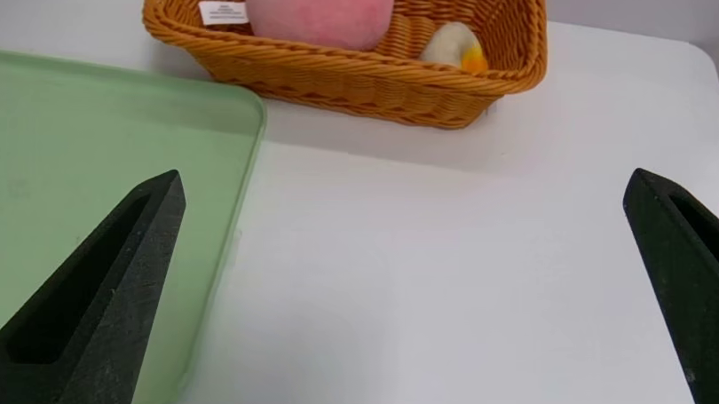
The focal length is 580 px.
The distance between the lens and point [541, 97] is 52.9cm.
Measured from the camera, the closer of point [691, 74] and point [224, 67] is point [224, 67].
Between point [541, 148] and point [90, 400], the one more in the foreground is point [90, 400].
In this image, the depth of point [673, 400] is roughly 37.4cm.
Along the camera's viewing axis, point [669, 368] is 38.6cm out.
